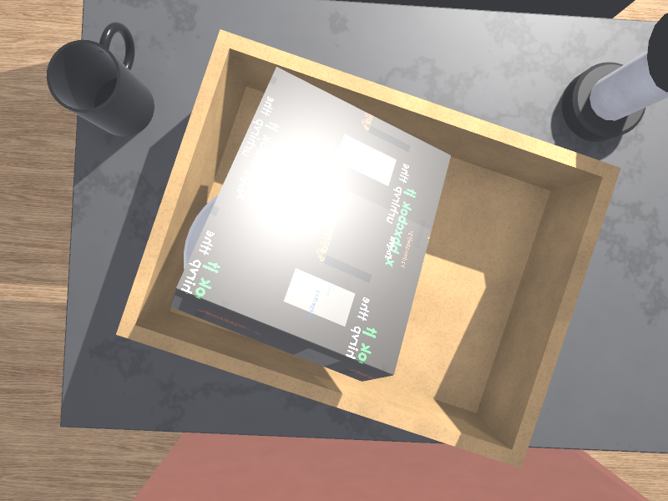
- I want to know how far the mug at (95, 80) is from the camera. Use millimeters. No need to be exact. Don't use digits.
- six hundred millimetres
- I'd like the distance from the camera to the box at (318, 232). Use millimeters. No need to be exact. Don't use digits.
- four hundred thirty-four millimetres
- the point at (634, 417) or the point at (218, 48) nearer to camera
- the point at (218, 48)
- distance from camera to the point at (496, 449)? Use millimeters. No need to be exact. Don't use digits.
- five hundred fourteen millimetres
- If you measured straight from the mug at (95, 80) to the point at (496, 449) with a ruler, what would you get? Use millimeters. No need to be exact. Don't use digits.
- five hundred sixty-seven millimetres
